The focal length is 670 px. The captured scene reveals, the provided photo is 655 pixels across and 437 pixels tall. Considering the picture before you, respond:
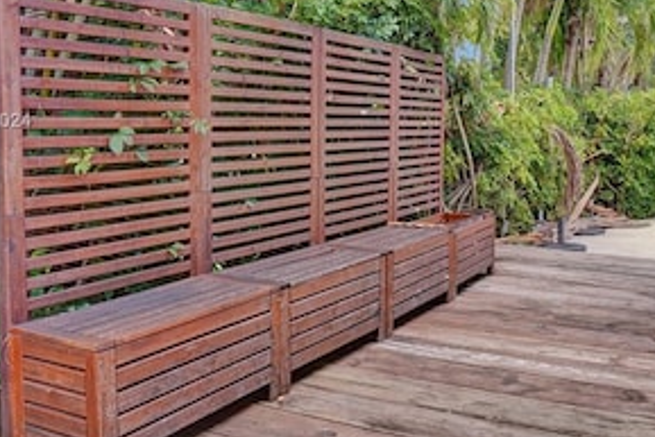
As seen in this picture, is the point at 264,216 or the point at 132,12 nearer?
the point at 132,12

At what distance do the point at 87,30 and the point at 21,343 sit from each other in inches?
44.2

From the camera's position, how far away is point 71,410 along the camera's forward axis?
2.48 metres

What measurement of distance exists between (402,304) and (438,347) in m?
0.41

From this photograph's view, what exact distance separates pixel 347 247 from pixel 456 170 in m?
2.44

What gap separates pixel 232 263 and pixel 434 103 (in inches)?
88.6

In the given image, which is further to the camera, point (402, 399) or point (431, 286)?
point (431, 286)

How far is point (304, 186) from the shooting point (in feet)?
12.8

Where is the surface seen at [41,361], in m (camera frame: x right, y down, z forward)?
(-0.91, 0.45, 2.55)

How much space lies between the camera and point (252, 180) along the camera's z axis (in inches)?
139

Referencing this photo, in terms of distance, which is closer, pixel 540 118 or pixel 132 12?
pixel 132 12

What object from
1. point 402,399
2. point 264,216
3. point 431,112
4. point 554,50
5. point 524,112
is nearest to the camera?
point 402,399

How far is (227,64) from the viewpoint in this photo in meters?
3.33

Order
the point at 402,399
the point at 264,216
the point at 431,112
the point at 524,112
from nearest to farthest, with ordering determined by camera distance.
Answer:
the point at 402,399 → the point at 264,216 → the point at 431,112 → the point at 524,112

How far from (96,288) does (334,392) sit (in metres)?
1.08

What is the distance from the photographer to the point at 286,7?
4.27 m

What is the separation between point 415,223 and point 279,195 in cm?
147

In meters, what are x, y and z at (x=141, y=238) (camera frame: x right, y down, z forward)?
(-0.75, 0.06, 3.06)

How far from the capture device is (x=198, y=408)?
2.76 m

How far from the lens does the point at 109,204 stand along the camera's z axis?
313 cm

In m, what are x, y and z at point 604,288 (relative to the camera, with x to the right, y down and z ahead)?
(1.95, 0.50, 4.52)

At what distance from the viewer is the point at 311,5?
160 inches

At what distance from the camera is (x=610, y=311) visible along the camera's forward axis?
13.2ft
